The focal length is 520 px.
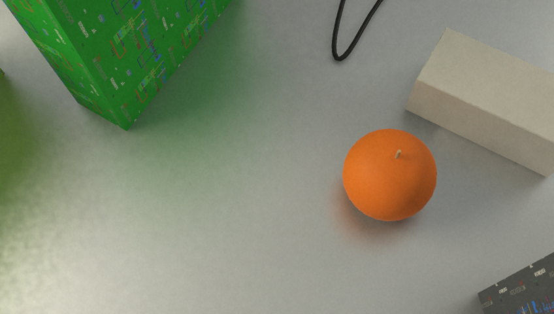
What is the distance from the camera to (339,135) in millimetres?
455

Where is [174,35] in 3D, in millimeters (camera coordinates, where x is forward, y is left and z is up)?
(454, 89, 105)

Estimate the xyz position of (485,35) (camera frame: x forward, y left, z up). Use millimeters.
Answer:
(494, -196, 114)

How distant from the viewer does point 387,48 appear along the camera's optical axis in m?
0.49

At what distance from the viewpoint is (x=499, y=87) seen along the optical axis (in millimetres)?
413

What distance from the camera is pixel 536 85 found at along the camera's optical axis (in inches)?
16.27

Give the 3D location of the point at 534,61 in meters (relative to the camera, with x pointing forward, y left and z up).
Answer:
(0.481, -0.236, 0.088)

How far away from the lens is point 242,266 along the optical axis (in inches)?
16.14

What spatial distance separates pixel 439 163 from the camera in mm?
442

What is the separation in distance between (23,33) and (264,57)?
23.6cm

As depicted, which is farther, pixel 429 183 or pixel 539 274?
pixel 429 183

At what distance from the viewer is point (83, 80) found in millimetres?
402

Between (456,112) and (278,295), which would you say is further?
(456,112)

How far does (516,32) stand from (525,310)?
0.923 ft

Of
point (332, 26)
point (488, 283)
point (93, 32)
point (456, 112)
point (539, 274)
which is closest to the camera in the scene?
point (539, 274)

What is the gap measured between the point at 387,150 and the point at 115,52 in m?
0.21

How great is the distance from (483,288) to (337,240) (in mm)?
115

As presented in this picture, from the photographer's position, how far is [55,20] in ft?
1.07

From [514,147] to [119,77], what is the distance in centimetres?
32.0

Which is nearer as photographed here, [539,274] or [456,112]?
[539,274]

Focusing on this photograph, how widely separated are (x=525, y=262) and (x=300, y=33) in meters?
0.28

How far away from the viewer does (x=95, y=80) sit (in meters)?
0.39

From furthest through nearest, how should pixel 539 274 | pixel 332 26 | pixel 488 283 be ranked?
pixel 332 26 → pixel 488 283 → pixel 539 274
